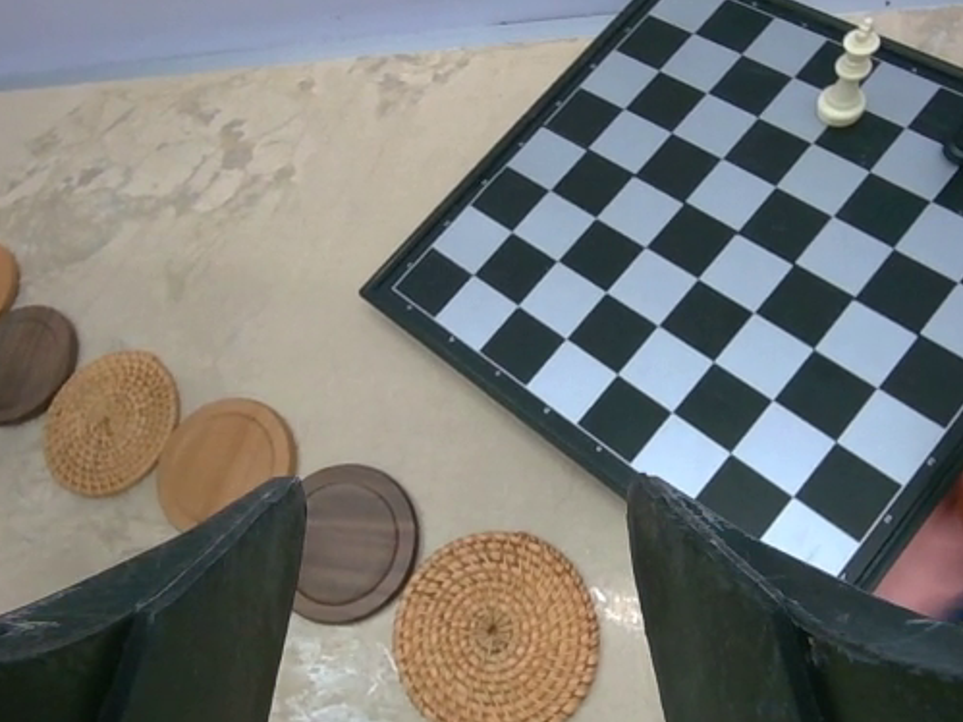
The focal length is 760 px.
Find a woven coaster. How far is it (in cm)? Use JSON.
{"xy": [495, 626], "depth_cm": 39.0}
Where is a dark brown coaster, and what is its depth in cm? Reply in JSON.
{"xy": [361, 543], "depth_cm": 42.1}
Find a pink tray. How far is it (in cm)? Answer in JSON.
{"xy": [948, 558], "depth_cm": 35.6}
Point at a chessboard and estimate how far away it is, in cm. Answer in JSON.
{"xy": [772, 311], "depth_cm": 40.0}
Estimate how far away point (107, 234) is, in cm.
55.7
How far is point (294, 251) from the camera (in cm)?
51.2
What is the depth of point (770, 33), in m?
0.465
